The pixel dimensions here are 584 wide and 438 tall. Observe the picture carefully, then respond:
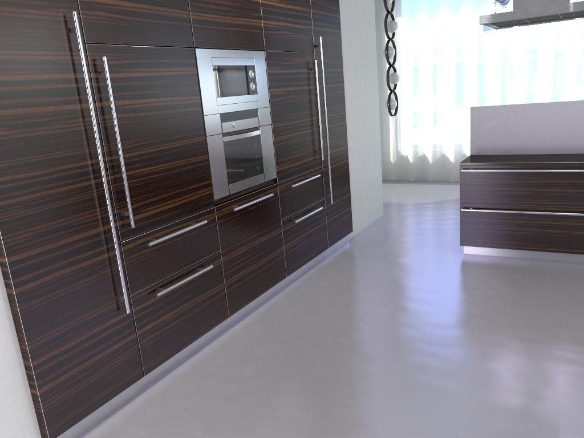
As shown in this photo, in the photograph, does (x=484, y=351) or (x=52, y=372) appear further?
(x=484, y=351)

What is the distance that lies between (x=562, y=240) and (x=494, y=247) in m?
0.54

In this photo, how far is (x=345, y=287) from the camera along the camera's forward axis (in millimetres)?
4151

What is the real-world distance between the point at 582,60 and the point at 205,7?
5.65 m

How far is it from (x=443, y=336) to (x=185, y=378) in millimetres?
1627

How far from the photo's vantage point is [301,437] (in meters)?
2.40

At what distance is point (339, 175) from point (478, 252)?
1.48 m

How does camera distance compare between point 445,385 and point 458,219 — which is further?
point 458,219

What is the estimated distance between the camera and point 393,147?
26.9ft

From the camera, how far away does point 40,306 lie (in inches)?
90.2

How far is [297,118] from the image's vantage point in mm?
4223

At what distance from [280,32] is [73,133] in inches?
82.3

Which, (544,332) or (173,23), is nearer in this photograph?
(173,23)

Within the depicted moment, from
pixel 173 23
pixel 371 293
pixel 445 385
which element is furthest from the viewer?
pixel 371 293

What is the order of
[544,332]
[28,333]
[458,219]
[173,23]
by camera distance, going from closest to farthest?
[28,333], [173,23], [544,332], [458,219]

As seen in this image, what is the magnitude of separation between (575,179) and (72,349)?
3.80 m

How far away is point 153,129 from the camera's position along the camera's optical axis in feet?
9.29

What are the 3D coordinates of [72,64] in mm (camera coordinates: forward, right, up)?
(2370, -1030, 723)

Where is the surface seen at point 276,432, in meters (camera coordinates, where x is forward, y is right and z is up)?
(2.46, -0.08, -1.03)

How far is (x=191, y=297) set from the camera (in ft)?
10.4

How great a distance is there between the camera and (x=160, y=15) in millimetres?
2838

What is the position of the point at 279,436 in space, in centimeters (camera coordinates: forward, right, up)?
(242, -6, -104)

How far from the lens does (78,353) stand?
2.48 metres
